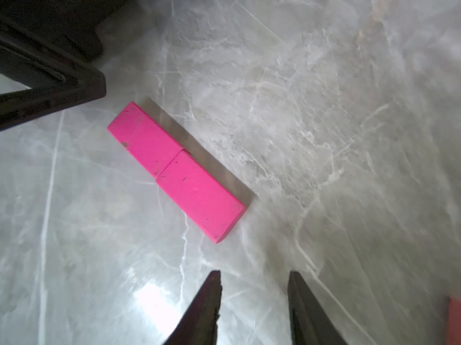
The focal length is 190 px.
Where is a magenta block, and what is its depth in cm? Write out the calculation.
Position in the image: (205, 200)
Edge pixels: (168, 166), (232, 227)
Size in the image = sqrt((232 - 168)**2 + (227 - 166)**2) = 88 px
Real size ~ 6.1 cm
Distance from the camera = focal length * real size / size in the image = 190 * 6.1 / 88 = 13.2 cm
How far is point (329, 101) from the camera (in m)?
0.153
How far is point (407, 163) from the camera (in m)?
0.136
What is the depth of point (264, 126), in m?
0.153
